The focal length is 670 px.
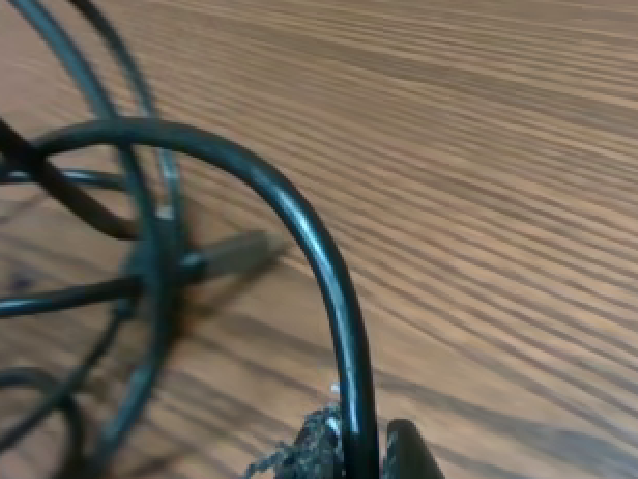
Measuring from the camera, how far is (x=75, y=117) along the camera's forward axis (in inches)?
11.80

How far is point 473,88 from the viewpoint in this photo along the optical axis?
21.9 centimetres

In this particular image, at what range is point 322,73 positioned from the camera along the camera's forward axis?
256 mm

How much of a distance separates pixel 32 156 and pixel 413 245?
0.10 m

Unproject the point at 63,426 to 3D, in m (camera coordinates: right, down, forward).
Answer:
(-0.067, 0.049, 0.186)

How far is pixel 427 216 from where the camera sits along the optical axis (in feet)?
0.62

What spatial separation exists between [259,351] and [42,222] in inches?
4.67

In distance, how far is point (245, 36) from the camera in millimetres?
295

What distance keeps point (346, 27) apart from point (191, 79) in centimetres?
6.9

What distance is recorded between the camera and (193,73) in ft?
0.95

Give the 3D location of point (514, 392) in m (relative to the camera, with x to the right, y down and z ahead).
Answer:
(0.043, 0.034, 0.146)

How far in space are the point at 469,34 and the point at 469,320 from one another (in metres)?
0.12

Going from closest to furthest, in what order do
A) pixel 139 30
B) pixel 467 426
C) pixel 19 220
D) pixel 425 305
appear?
1. pixel 467 426
2. pixel 425 305
3. pixel 19 220
4. pixel 139 30

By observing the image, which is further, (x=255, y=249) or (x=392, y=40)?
(x=392, y=40)

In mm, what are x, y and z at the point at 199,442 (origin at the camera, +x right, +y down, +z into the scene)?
(-28, 49, 168)

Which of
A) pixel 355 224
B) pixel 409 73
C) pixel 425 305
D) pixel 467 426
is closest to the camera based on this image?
pixel 467 426

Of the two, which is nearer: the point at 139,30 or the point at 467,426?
the point at 467,426

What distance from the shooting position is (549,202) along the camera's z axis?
0.578 ft

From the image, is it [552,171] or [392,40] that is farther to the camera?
[392,40]

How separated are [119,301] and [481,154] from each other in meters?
0.12

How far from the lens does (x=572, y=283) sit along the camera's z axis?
0.519 feet

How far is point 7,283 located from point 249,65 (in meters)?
0.12

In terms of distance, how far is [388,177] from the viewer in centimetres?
20.5
